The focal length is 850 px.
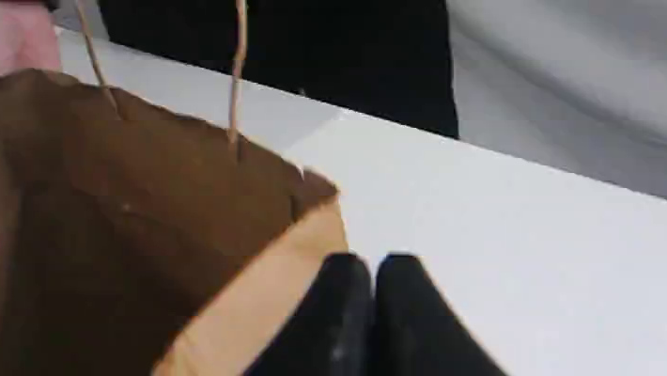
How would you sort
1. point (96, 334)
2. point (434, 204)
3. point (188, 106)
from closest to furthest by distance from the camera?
1. point (96, 334)
2. point (434, 204)
3. point (188, 106)

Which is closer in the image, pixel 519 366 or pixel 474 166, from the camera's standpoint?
pixel 519 366

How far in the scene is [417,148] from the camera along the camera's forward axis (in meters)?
0.79

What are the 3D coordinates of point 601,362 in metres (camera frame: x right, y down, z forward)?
(0.179, 0.116, 0.579)

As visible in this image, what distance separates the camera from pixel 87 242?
0.46 meters

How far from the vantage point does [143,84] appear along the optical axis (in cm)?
92.4

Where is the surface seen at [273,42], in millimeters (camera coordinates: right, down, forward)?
(-68, -165, 964)

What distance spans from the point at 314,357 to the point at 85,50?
3.192 feet

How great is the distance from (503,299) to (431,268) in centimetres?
6.1

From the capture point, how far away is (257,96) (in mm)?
883

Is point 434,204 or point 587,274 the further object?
point 434,204

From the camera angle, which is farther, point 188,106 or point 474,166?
point 188,106

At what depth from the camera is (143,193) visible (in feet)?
1.35

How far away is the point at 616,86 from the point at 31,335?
1.02 meters

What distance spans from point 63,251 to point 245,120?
39.7cm

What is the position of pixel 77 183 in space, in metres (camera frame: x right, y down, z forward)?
(-0.127, -0.003, 0.435)

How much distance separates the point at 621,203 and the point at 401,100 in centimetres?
37.6

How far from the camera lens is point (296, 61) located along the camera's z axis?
3.215ft

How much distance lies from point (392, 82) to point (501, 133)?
1.405ft

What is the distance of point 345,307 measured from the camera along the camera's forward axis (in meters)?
0.10

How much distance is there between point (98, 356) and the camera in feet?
1.68

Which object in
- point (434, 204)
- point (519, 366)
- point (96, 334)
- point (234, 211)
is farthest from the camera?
point (434, 204)

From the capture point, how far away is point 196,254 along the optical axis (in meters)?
0.41
